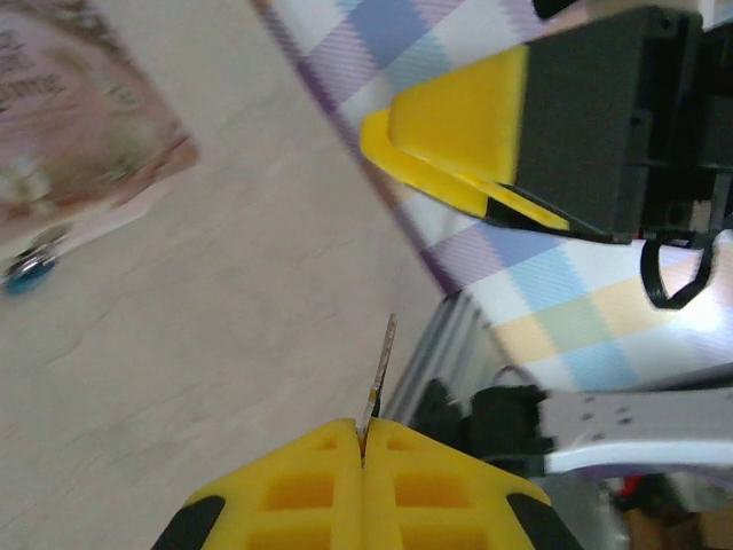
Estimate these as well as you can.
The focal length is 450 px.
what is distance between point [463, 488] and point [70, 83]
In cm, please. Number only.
31.1
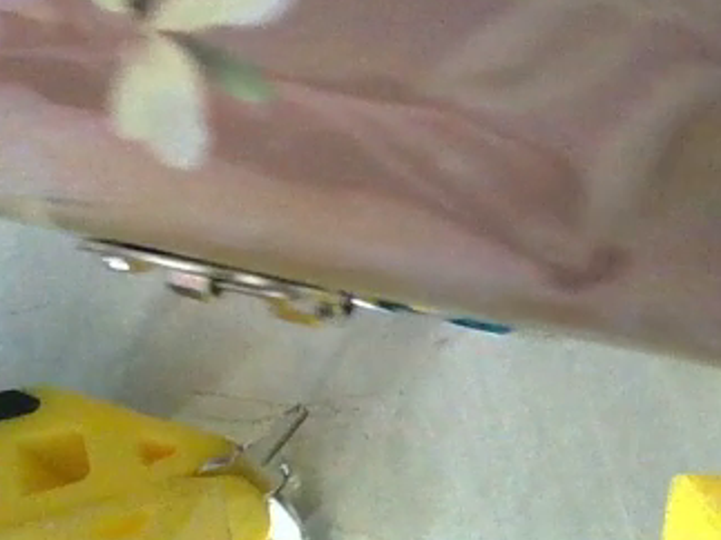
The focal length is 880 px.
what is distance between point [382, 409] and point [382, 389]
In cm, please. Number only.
0.3
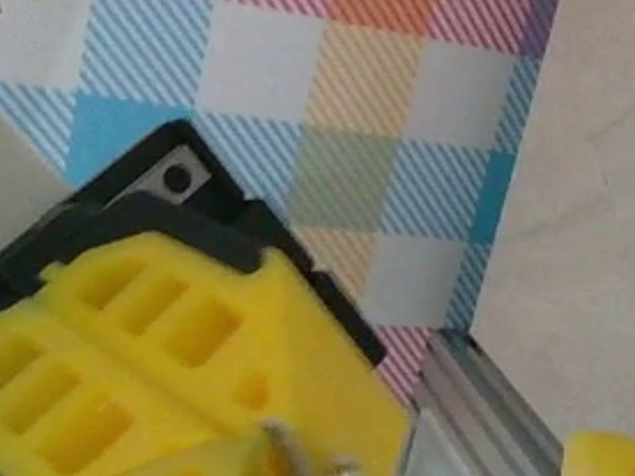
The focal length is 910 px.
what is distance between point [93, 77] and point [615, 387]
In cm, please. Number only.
42.8
